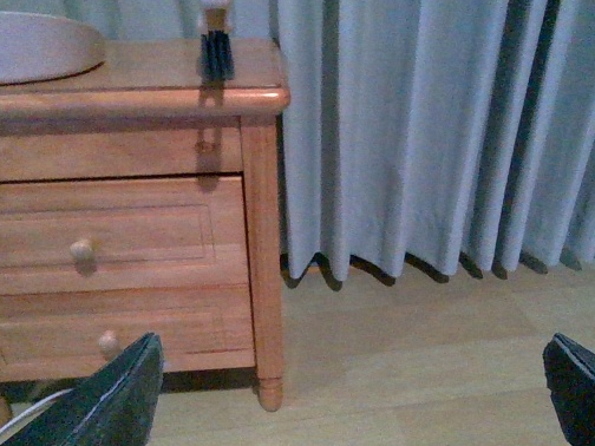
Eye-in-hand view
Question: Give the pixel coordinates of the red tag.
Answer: Not visible.

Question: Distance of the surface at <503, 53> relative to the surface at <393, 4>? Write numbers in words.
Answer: Nine inches.

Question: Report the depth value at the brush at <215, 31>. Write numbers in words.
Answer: Twenty-four inches.

